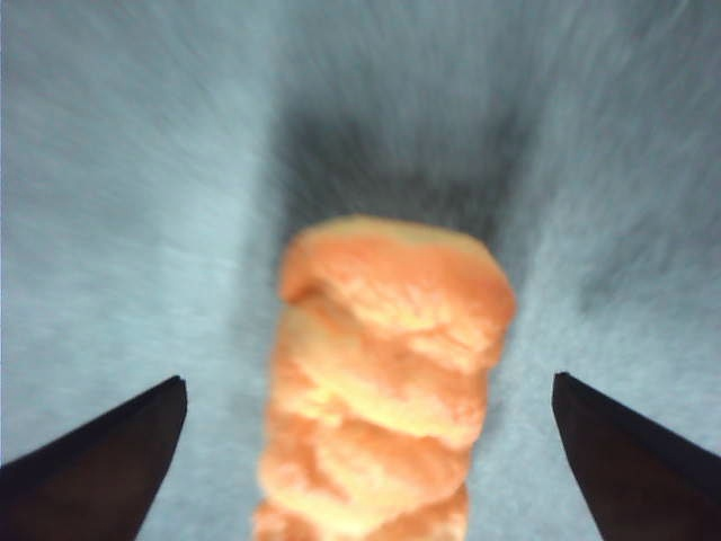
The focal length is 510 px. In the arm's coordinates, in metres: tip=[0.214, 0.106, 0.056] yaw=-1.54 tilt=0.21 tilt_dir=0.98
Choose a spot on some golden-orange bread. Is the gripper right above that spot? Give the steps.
Golden-orange bread: at (383, 373)
Spot straight below the gripper: (373, 390)
Error right in the picture ≈ 0.002 m
Error up in the picture ≈ 0.005 m
Picture right, in the arm's axes = (cos(yaw), sin(yaw)) = (cos(-1.54), sin(-1.54)) = (0.031, -1.000)
Picture up, in the arm's axes = (-sin(yaw), cos(yaw)) = (1.000, 0.031)
Move = error right × picture right + error up × picture up = 0.002 × (0.031, -1.000) + 0.005 × (1.000, 0.031) = (0.005, -0.002) m
New position = tip + move = (0.214, 0.106) + (0.005, -0.002) = (0.219, 0.104) m
Length of the move = √(0.005² + (-0.002)²) = 0.005 m
Lined up (within 0.02 m)? 0.005 < 0.02, so yes
